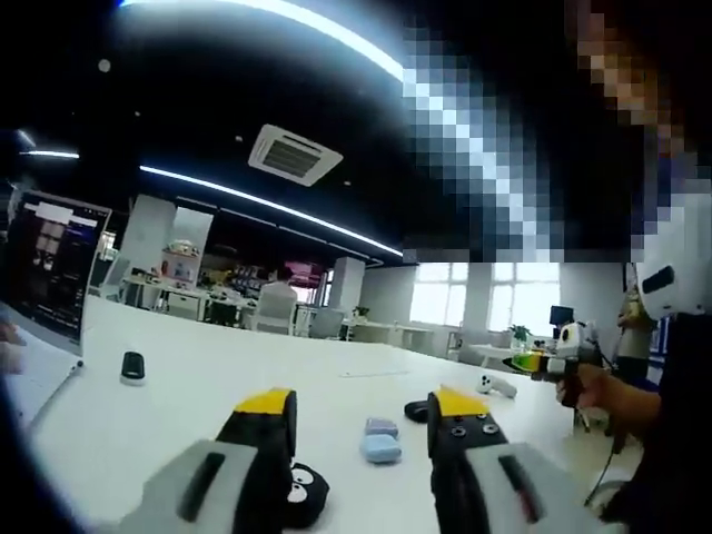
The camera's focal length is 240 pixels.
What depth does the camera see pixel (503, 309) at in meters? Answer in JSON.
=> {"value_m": 4.01}
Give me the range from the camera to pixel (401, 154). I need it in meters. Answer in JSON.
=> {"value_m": 2.26}
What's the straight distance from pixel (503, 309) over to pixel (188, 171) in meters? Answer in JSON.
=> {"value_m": 6.11}
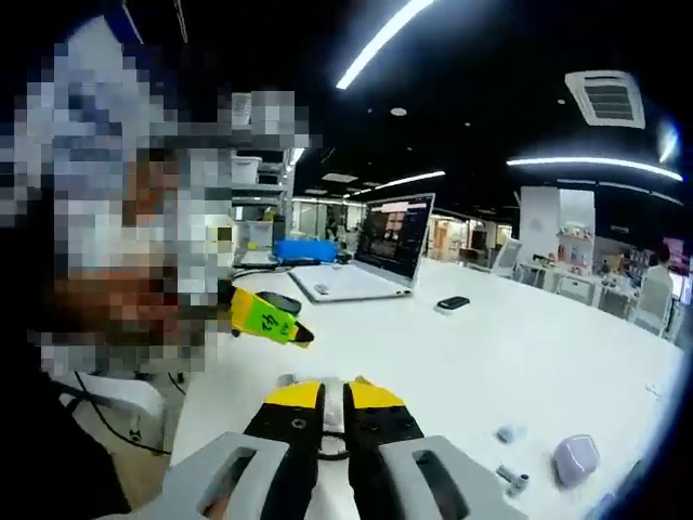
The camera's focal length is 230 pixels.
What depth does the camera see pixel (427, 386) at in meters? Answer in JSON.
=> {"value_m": 0.21}
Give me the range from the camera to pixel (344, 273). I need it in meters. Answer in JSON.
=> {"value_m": 0.69}
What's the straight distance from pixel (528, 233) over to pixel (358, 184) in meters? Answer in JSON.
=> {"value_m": 4.23}
